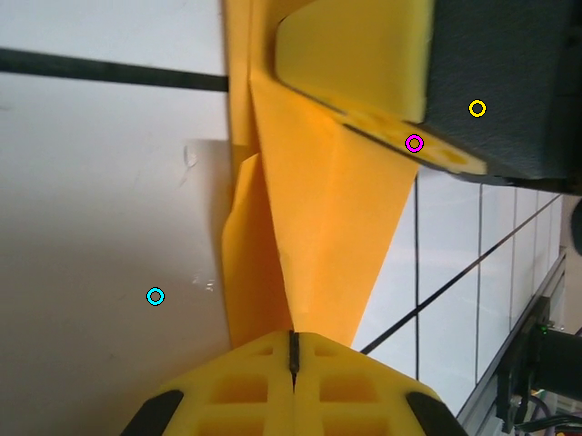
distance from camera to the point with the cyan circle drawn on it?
80 mm.
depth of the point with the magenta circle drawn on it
96 mm.
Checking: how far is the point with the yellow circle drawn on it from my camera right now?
76 mm.
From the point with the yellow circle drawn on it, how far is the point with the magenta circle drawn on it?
21 mm.
